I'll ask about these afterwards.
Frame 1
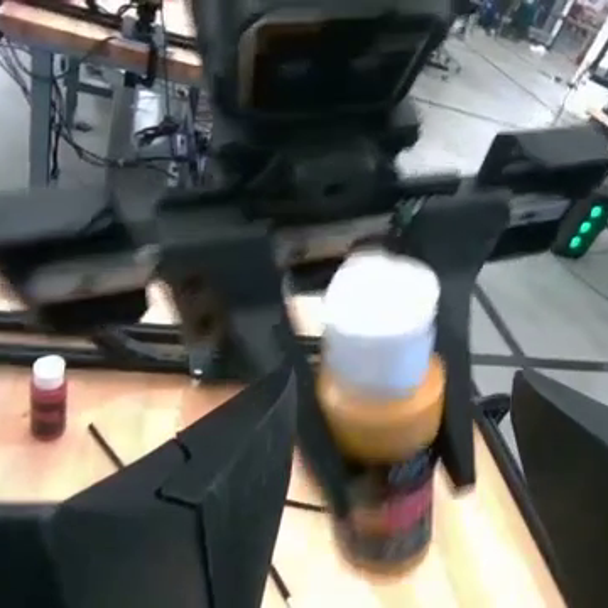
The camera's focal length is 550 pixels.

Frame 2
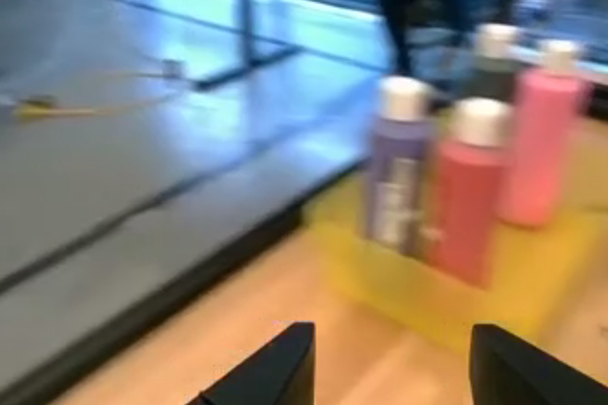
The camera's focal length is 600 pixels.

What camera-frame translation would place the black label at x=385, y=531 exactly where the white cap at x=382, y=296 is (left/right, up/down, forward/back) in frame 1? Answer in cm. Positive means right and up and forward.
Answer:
(-0.1, 6.0, -1.3)
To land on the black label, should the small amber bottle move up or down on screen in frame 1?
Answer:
down
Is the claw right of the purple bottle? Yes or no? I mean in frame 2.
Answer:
no
